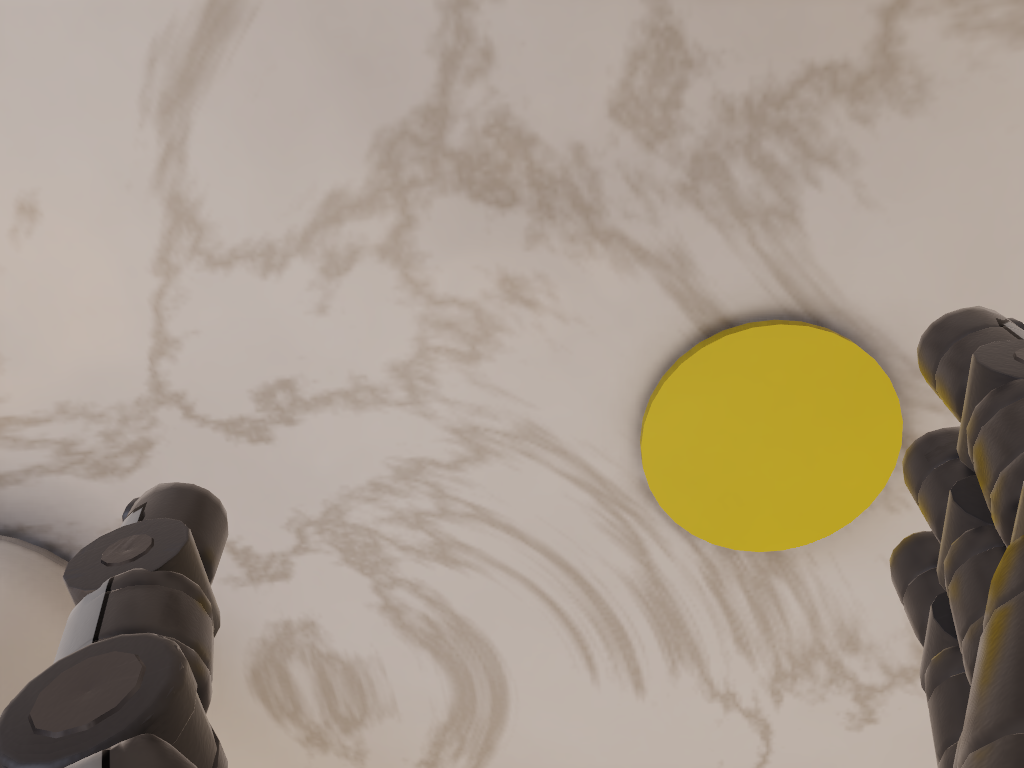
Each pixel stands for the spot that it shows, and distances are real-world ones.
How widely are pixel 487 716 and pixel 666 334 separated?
0.798 feet

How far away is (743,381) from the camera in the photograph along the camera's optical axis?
0.29 meters

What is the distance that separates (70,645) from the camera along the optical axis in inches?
3.76

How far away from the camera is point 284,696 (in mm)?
387

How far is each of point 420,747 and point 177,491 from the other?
328 millimetres

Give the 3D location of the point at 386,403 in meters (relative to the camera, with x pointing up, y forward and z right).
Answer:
(-0.009, 0.313, -0.058)

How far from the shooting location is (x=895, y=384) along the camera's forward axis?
0.30 meters

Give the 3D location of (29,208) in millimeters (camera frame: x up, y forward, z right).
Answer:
(74, 285, -202)

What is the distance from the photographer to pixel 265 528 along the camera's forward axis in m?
0.34

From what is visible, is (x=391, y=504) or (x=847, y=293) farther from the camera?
(x=391, y=504)

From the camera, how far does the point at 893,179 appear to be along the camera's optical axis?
0.27 meters

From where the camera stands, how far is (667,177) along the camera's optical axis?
0.27 m

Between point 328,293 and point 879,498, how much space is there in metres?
0.27

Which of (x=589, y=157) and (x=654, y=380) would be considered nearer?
(x=589, y=157)

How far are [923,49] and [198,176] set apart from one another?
0.922ft

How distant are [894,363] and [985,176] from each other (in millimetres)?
80

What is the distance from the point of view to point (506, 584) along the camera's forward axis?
0.35m

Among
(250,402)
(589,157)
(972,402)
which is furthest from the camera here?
(250,402)

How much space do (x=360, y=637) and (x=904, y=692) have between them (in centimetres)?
29.4

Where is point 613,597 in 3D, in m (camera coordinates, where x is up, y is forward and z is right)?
(-0.110, 0.349, 0.052)

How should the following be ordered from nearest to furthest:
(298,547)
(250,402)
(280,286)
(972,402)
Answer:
(972,402) → (280,286) → (250,402) → (298,547)

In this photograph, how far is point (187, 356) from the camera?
1.011ft
